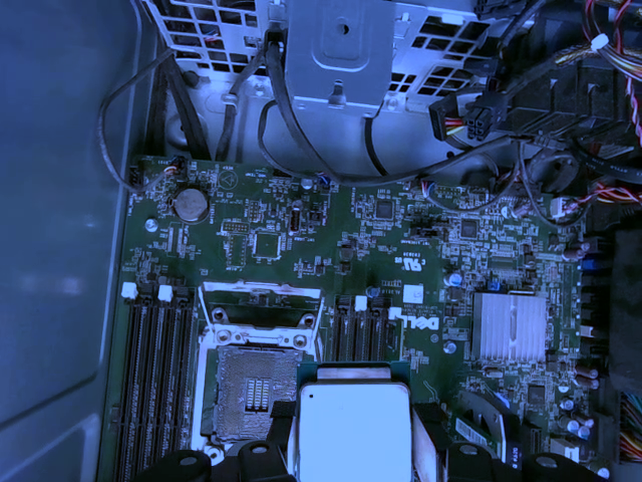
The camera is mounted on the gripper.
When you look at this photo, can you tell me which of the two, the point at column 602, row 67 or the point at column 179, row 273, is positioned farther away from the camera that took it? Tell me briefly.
The point at column 179, row 273 is further.

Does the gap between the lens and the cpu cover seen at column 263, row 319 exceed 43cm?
no

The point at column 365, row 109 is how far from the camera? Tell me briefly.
It's about 18.3cm away.

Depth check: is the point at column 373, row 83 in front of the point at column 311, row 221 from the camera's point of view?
yes

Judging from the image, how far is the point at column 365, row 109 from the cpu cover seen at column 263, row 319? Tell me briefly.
Somewhere around 13.9cm.

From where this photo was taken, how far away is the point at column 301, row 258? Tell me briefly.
Close to 25.3cm.

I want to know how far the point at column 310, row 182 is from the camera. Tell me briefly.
Approximately 25.5cm.

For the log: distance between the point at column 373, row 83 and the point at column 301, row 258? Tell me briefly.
Just about 11.6cm.

